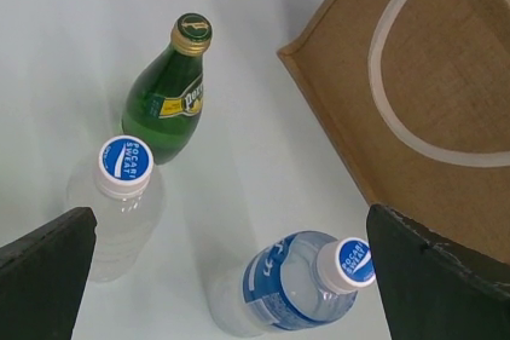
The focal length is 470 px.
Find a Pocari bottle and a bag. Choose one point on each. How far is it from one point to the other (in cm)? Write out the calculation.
Pocari bottle: pixel (301, 283), depth ≈ 29.4 cm
Bag: pixel (455, 64), depth ≈ 39.3 cm
Gap in the image plane ≈ 21.2 cm
Depth gap = 39.3 - 29.4 = 9.9 cm
Straight-line distance = sqrt(gap in the image plane^2 + depth gap^2) = sqrt(21.2^2 + 9.9^2) = 23.4 cm
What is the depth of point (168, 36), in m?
0.55
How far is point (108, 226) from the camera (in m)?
0.28
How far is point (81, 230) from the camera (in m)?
0.14
